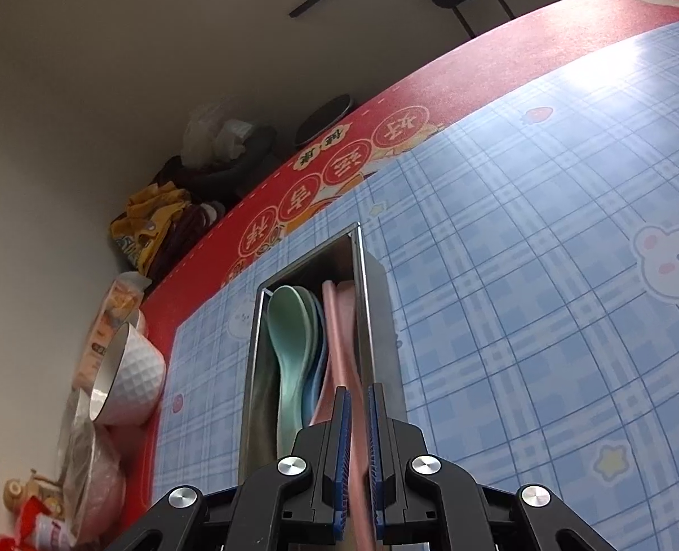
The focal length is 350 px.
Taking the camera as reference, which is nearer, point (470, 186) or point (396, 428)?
point (396, 428)

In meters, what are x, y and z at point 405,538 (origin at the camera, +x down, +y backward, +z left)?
(0.057, -0.059, -0.014)

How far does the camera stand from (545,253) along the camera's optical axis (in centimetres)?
16.4

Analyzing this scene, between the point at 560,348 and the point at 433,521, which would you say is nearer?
the point at 433,521

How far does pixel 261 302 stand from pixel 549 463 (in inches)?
8.12

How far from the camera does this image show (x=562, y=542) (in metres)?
0.044

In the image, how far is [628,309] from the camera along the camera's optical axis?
0.118 metres

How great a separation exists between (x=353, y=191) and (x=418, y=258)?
133 millimetres

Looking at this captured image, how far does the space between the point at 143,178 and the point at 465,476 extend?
1.353m

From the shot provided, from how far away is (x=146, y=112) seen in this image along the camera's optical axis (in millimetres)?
1025

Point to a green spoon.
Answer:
(287, 348)

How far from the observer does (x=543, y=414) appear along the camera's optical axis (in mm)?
122

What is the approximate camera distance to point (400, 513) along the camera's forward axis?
0.203ft

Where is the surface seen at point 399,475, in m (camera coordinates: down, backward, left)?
(0.047, -0.072, -0.014)

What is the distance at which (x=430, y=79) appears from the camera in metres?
0.381

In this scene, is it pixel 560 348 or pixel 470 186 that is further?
pixel 470 186

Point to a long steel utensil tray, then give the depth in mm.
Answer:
(380,325), 181 mm

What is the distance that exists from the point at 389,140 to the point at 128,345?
38.0 centimetres

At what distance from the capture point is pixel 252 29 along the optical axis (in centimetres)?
89.2

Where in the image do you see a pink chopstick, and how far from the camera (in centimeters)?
[340,348], 19.0 centimeters
